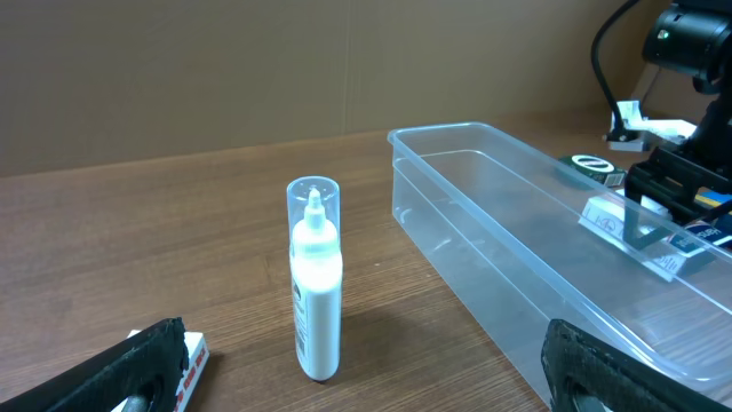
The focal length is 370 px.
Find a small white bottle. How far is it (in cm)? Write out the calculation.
Pixel: (313, 193)
Edge pixels: (291, 280), (340, 278)
Apparent span = √((340 − 291)² + (280 − 278)²) = 49 px
Physical span ≈ 2.8 cm
Depth = focal length × physical span / apparent span = 370 × 2.8 / 49 = 21.1 cm
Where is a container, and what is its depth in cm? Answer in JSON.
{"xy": [534, 261], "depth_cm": 22.8}
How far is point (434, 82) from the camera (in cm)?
66.7
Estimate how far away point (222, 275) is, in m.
0.343
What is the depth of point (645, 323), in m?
0.307
